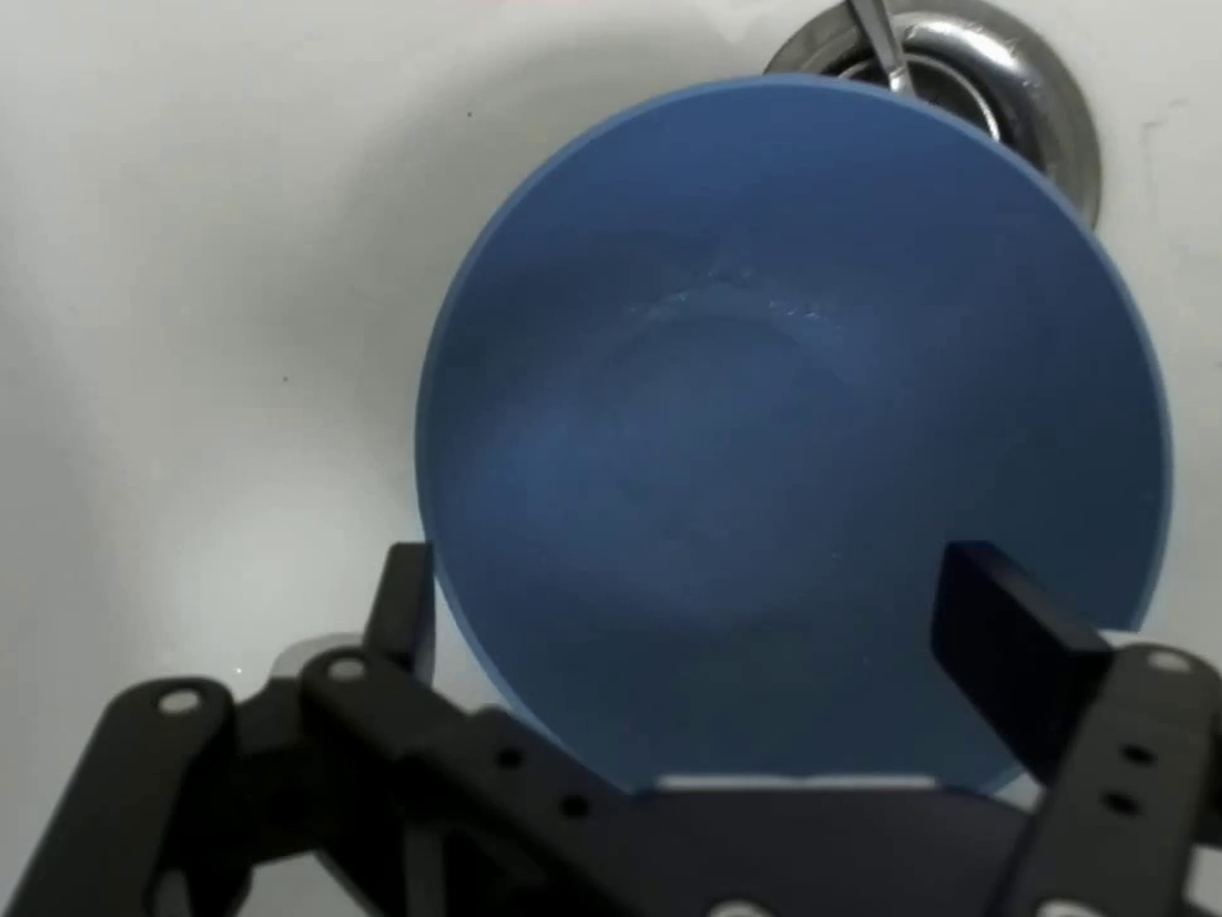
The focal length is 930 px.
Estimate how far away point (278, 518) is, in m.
0.262
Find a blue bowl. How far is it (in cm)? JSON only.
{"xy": [792, 371], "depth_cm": 27.1}
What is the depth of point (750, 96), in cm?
21.1
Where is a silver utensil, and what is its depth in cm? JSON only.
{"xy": [889, 52], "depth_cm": 28.2}
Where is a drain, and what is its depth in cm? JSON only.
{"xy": [990, 74], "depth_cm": 28.6}
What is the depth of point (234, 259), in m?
0.263
